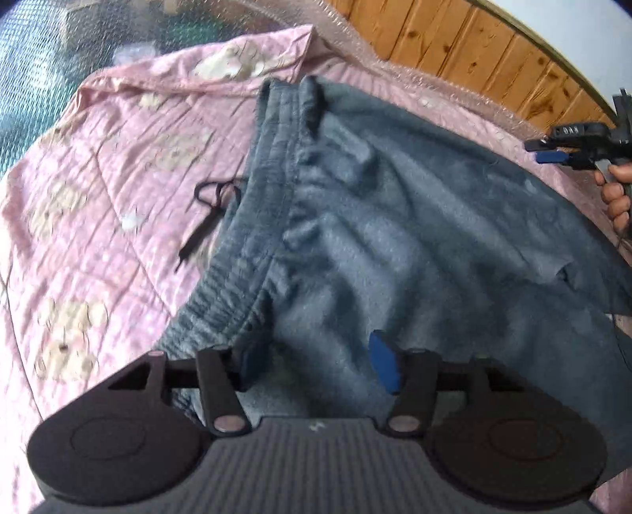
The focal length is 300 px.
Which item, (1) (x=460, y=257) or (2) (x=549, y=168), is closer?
(1) (x=460, y=257)

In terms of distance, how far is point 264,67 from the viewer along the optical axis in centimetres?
30.5

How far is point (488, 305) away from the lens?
7.03 inches

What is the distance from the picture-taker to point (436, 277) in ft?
0.593

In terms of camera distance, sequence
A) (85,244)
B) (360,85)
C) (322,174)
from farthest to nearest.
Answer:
(360,85), (322,174), (85,244)

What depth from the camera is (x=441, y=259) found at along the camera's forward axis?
19.0 cm

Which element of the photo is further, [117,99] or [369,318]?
[117,99]

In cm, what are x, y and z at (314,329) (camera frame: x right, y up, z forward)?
(-0.2, -3.1, 15.6)

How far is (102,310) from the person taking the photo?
0.143 metres

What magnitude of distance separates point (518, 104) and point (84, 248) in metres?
0.650

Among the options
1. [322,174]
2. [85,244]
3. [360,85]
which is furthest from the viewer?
[360,85]

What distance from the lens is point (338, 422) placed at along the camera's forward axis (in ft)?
0.200

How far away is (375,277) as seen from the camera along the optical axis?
0.577 feet

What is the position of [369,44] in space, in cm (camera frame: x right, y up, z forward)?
(7.8, 33.9, 34.1)

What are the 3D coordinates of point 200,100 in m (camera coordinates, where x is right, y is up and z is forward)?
(-0.127, 0.186, 0.263)

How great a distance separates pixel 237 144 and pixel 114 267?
0.149m

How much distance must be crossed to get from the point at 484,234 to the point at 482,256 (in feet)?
0.061

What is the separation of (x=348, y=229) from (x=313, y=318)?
6.5 centimetres

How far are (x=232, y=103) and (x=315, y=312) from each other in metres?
0.246

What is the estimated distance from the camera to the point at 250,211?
185mm

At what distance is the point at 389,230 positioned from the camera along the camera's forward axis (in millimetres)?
192

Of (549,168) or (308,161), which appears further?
(549,168)

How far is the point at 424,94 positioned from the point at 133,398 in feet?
1.674
